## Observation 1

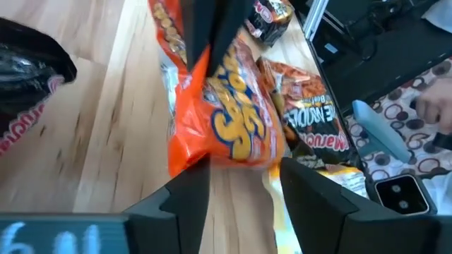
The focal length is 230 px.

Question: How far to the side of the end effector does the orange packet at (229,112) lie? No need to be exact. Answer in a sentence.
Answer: Measured left/right from the fingertips, the orange packet at (229,112) sits 1 centimetre to the left.

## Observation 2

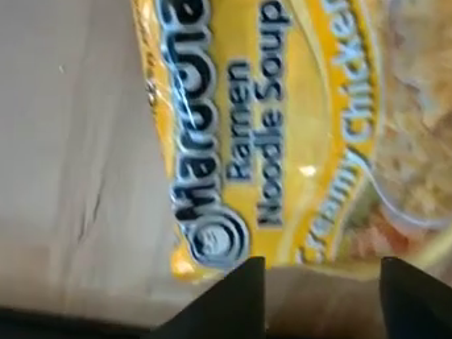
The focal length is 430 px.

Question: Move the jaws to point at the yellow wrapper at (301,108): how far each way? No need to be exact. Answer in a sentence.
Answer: To aim the arm at the yellow wrapper at (301,108), jog it 1 centimetre to the left and 4 centimetres up.

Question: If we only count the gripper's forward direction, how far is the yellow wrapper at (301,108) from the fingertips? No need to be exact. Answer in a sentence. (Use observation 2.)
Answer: The remaining forward travel before the fingers are even with the yellow wrapper at (301,108) is 3 centimetres.

